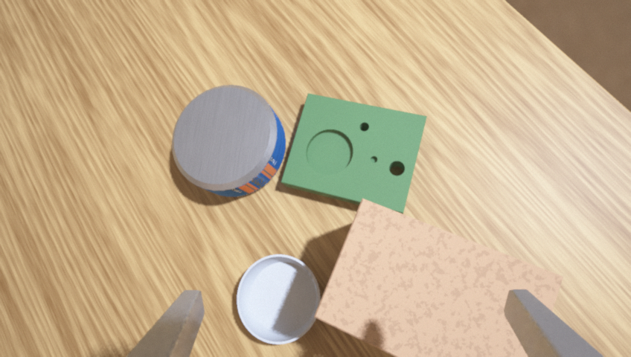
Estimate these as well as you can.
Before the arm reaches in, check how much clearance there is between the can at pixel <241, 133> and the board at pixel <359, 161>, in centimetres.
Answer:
0.7 cm
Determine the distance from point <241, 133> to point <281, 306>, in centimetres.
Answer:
13.2 cm
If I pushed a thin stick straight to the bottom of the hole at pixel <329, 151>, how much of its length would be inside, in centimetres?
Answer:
0.5 cm
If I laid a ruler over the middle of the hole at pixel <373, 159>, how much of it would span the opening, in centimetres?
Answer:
0.5 cm
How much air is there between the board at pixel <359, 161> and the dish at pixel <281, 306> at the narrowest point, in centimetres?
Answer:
5.1 cm
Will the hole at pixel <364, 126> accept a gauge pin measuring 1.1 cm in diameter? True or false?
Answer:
false
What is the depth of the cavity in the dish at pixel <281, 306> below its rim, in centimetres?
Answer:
1.4 cm
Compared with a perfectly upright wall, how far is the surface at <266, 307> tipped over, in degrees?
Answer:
90°
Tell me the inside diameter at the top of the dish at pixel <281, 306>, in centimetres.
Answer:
5.8 cm
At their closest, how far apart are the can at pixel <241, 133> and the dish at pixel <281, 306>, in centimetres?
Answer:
5.3 cm
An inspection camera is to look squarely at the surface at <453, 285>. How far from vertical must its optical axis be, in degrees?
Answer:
0°
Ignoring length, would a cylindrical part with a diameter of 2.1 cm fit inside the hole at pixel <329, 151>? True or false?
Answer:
true
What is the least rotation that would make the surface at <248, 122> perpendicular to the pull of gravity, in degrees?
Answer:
0°
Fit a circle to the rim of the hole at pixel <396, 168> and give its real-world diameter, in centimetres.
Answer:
1.1 cm
